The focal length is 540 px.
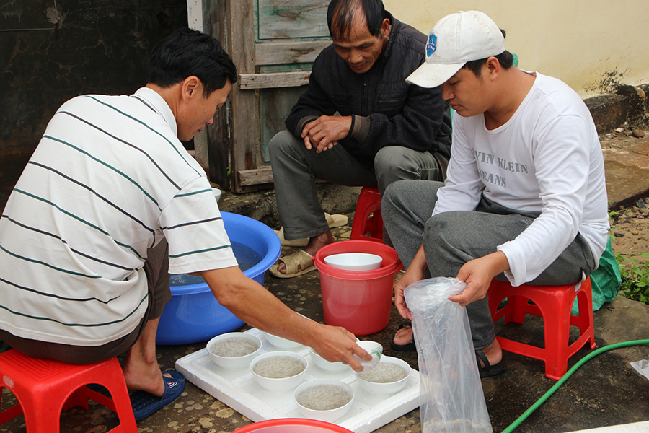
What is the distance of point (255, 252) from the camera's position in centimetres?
262

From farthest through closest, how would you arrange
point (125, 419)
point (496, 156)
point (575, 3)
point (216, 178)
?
point (575, 3)
point (216, 178)
point (496, 156)
point (125, 419)

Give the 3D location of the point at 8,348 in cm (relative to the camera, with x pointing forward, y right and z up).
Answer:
(189, -110, -46)

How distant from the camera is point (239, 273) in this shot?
1445mm

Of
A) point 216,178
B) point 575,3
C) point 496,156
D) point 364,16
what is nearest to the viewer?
point 496,156

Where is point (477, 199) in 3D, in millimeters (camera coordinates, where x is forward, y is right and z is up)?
(2238, 627, 70)

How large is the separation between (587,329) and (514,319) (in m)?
0.34

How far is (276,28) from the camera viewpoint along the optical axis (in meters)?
3.24

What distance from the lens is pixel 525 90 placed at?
191 cm

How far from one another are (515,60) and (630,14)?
13.6 ft

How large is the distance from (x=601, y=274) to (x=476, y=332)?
84 centimetres

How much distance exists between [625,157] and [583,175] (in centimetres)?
384

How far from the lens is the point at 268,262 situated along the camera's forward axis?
218cm

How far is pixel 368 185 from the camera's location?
3037 mm

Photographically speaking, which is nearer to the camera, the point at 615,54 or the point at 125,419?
the point at 125,419

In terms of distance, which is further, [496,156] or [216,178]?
[216,178]

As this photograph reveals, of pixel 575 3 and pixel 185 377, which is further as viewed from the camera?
pixel 575 3

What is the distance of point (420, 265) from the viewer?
6.94 ft

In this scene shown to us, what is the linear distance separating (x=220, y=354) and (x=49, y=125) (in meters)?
1.02

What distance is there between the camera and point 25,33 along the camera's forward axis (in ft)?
15.8

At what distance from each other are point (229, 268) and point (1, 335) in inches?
28.3

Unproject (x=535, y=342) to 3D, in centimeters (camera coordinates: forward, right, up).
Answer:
(232, 90, -54)

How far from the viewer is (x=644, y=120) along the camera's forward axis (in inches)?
236
